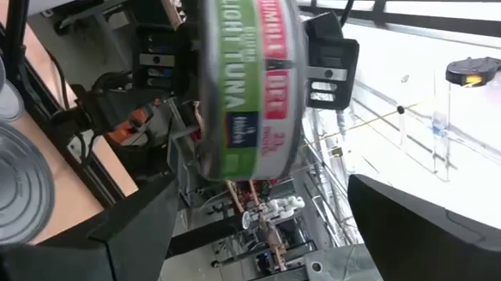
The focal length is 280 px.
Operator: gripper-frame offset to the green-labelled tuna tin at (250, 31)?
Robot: left 0.2 in, up 2.2 in, forward 0.1 in
